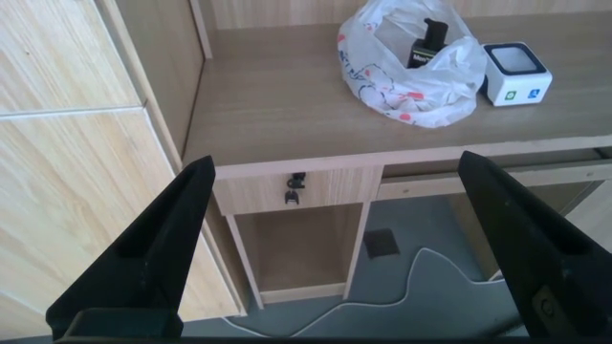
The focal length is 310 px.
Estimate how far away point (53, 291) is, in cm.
70.7
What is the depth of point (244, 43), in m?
0.70
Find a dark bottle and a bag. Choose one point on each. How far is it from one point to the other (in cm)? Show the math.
Dark bottle: at (426, 47), depth ≈ 50.2 cm
Bag: at (424, 96), depth ≈ 48.9 cm
Gap across the image ≈ 8.4 cm
Depth gap = 50.2 - 48.9 = 1.3 cm
Total distance = √(gap across the image² + depth gap²) = √(8.4² + 1.3²) = 8.5 cm
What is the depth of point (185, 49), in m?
0.54
